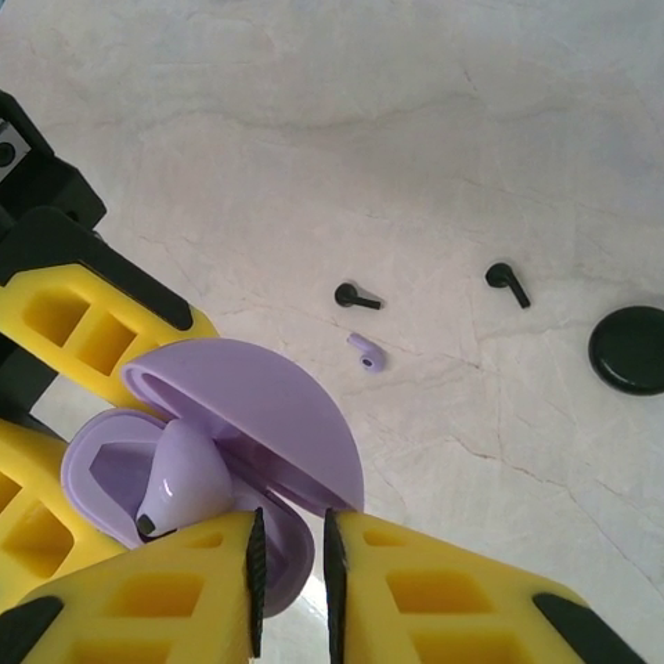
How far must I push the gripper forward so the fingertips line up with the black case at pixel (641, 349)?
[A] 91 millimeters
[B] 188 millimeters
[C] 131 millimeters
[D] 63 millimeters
[B] 188 millimeters
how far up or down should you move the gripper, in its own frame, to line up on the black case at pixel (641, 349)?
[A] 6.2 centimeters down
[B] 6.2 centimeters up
[A] 6.2 centimeters down
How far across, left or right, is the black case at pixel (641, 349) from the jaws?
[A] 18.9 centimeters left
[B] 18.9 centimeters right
[B] 18.9 centimeters right
